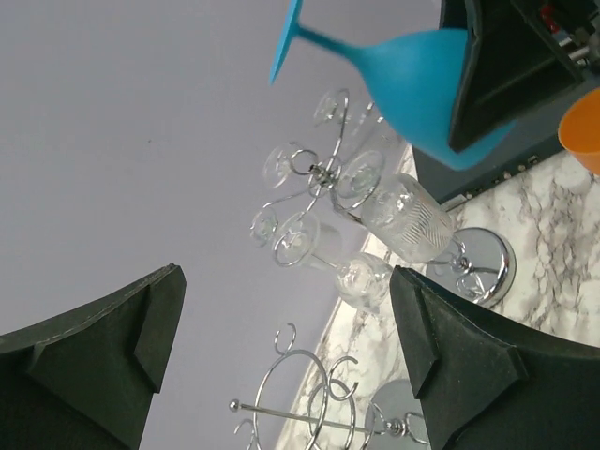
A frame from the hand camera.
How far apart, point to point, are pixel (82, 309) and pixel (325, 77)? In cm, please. Around 75.5 centimeters.
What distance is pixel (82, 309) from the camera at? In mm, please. Around 99 millimeters.
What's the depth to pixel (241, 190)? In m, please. Somewhere near 0.708 meters.
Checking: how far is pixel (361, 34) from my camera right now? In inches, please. Somewhere near 31.0 inches.
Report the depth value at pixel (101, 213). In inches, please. 23.4 inches or so.
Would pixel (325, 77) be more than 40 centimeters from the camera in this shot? Yes.
